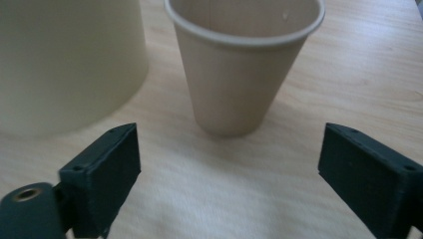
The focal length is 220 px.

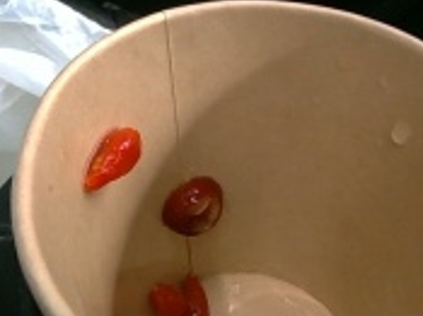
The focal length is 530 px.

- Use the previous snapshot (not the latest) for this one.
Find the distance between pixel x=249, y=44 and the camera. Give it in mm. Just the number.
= 86
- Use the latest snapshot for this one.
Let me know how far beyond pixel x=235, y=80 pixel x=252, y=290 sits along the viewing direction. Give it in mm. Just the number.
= 40
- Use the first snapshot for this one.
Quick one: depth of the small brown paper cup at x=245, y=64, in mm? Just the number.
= 95
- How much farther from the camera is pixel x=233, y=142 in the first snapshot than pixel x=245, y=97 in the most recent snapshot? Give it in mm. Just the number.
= 43
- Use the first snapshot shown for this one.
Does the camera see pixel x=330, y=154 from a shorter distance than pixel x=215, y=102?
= Yes
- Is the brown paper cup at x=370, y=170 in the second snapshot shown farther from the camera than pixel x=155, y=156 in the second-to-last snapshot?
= No
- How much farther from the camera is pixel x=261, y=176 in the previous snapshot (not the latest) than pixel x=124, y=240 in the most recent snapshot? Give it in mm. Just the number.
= 29
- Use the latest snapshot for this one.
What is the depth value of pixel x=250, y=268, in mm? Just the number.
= 147
